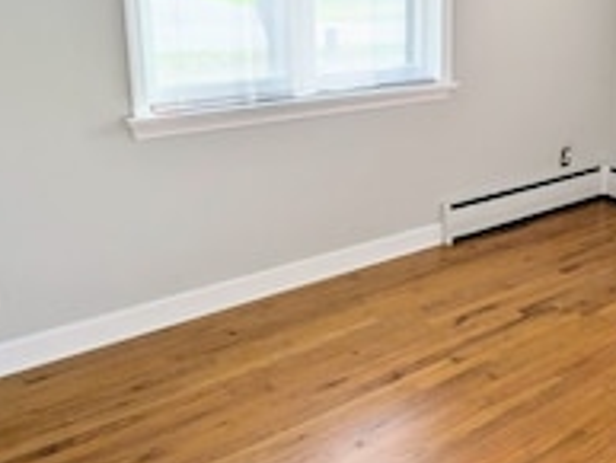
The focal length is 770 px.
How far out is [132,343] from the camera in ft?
10.3

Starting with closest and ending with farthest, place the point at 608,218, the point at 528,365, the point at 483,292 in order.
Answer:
the point at 528,365 < the point at 483,292 < the point at 608,218

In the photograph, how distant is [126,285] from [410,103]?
4.34ft

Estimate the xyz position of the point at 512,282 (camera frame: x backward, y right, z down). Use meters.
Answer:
(-3.29, 0.89, 0.23)

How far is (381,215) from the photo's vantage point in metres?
3.56

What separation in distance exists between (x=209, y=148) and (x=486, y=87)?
1342mm

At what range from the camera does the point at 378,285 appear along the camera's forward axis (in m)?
3.38

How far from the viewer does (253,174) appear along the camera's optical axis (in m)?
3.22

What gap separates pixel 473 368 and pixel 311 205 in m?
1.06

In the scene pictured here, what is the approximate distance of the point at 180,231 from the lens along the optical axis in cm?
316

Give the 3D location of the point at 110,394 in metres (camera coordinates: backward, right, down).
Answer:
(-2.83, -0.55, 0.49)

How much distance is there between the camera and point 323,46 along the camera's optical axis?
10.6 feet

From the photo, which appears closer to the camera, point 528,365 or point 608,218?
point 528,365

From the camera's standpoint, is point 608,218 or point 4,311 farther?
point 608,218

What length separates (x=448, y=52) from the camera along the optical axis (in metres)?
3.44

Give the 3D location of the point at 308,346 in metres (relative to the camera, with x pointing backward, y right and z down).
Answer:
(-2.97, 0.04, 0.40)

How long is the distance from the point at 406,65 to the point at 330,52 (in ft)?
1.34

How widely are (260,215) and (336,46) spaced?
2.47ft

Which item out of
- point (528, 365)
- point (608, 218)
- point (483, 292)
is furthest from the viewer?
point (608, 218)

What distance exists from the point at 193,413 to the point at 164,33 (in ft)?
4.20

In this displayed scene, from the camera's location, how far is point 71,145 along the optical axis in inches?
114

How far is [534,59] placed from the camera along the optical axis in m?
3.71
